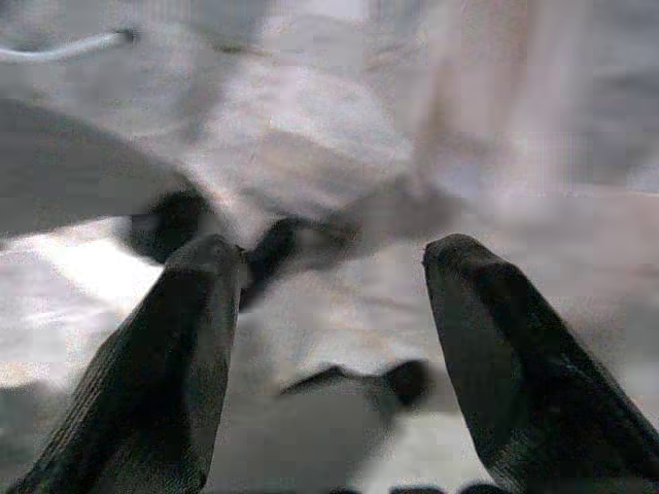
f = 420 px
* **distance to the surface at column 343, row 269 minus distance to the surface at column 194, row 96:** -205 mm
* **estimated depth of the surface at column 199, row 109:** 920 mm
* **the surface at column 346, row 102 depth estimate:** 811 mm
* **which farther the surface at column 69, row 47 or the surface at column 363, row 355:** The surface at column 69, row 47
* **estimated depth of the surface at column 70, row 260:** 943 mm
